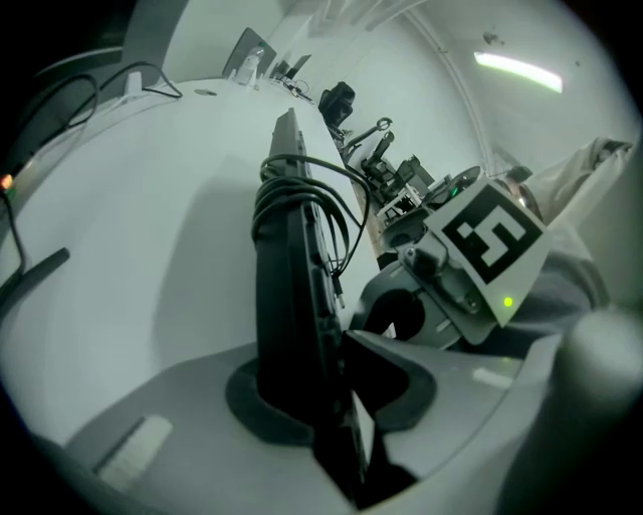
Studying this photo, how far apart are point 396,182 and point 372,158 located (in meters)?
0.690

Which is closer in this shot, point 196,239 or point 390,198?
point 196,239

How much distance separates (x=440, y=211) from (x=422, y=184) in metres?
3.080

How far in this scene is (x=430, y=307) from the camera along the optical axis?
10.6cm

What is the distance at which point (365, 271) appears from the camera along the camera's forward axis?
9.49 inches

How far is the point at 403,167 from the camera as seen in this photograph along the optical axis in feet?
6.850

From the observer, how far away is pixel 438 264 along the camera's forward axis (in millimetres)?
93

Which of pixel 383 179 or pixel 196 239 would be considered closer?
pixel 196 239

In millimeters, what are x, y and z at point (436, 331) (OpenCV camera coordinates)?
(89, 60, 98)

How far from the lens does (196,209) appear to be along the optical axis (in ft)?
0.390

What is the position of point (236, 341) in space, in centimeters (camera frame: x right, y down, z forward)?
(-6.4, 6.2, 9.3)

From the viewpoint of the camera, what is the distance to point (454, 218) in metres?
0.086

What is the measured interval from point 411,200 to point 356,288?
2825mm

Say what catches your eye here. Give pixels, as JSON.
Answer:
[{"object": "keyboard", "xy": [291, 272]}]

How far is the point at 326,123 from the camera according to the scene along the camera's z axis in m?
1.763

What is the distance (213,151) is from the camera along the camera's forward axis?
6.41 inches

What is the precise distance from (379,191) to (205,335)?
9.882 feet

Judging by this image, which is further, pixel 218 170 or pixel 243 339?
pixel 218 170
